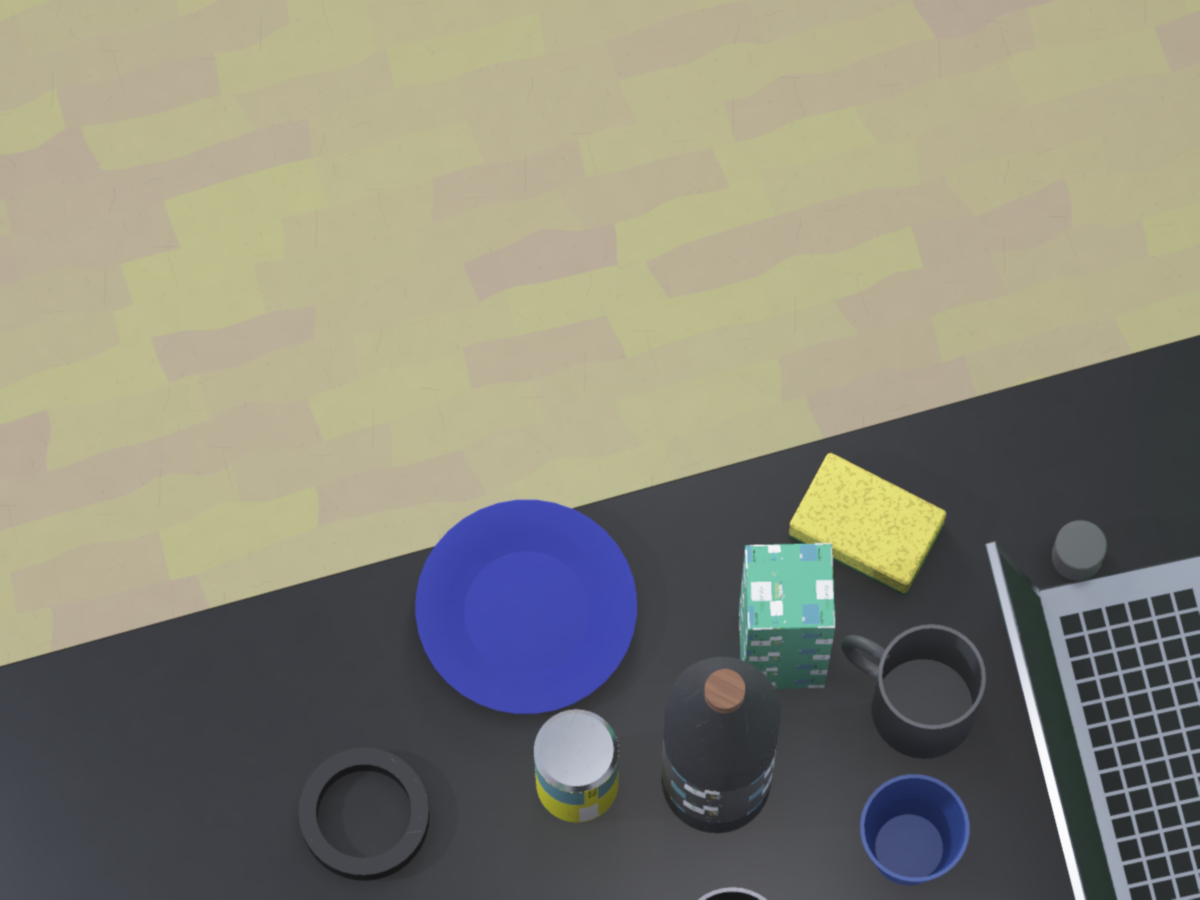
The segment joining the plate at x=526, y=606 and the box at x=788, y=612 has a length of 29 cm.
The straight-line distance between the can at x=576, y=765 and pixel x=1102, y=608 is 46 cm.
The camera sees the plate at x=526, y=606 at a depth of 382 cm.
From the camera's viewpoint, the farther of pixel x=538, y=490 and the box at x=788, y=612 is pixel x=538, y=490.
